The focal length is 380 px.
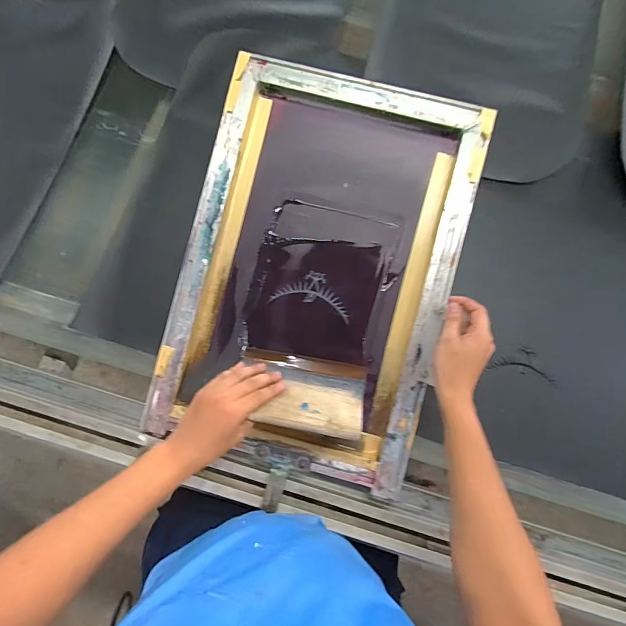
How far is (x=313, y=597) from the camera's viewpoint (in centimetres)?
30.6

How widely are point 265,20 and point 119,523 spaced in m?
0.883

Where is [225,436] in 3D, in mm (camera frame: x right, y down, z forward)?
(-107, 152, 463)

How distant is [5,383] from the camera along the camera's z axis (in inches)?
23.19

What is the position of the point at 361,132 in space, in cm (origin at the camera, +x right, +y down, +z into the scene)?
(7.4, -27.6, 58.0)

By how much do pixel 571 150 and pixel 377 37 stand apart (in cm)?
41.1

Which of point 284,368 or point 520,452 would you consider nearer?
point 284,368

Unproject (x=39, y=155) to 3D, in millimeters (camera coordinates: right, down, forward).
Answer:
(-522, -300, 722)

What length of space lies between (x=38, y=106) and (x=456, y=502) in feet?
3.122

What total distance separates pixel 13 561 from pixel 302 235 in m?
0.496

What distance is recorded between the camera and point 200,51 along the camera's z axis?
0.705m

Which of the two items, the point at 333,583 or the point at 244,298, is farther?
the point at 244,298

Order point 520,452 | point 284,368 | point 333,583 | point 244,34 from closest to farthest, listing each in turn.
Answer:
point 333,583, point 284,368, point 520,452, point 244,34

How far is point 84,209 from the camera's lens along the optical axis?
782mm

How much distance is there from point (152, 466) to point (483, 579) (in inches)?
14.44

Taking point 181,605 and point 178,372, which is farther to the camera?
point 178,372

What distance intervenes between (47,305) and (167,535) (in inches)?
16.20

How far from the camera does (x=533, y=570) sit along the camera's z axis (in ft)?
1.171

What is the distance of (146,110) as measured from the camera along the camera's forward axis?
737 millimetres

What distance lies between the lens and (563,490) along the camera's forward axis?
1.929ft

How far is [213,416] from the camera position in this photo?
18.00 inches

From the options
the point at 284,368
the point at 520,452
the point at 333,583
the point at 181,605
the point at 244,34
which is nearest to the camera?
the point at 181,605

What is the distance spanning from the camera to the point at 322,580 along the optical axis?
0.337 meters
